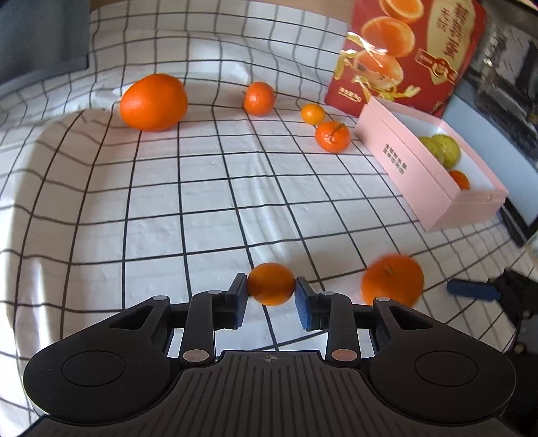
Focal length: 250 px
A grasp on the tiny yellow-orange fruit at pixel (313, 113) requires a jaw opening of about 1.4 inches.
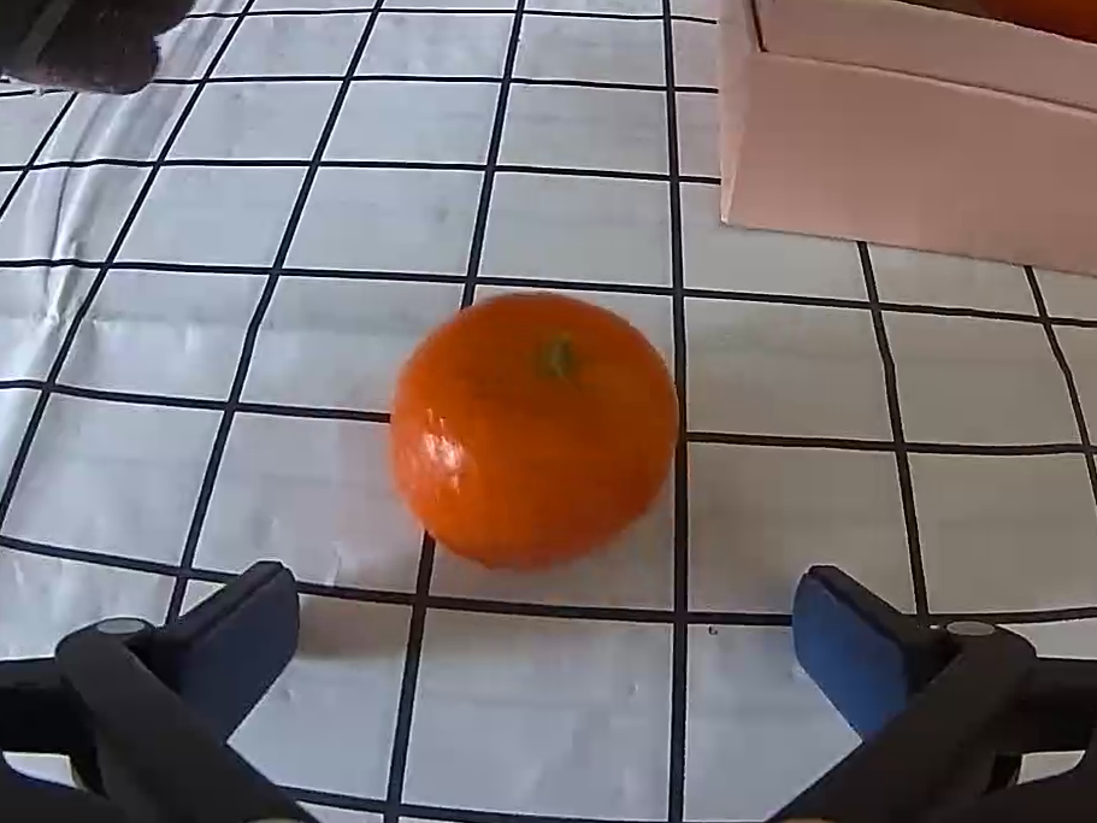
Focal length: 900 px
A grasp on the larger tangerine at pixel (534, 427) requires a jaw opening of about 1.9 inches.
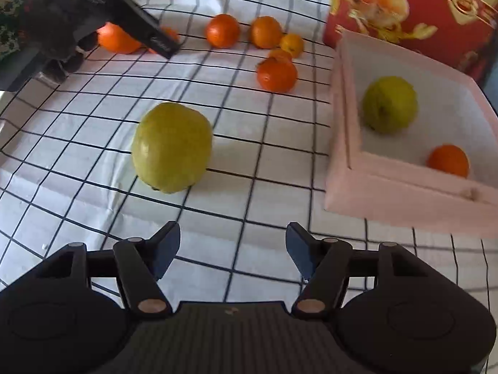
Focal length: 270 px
A grasp on the big green fruit at pixel (171, 147) requires a jaw opening of about 2.2 inches.
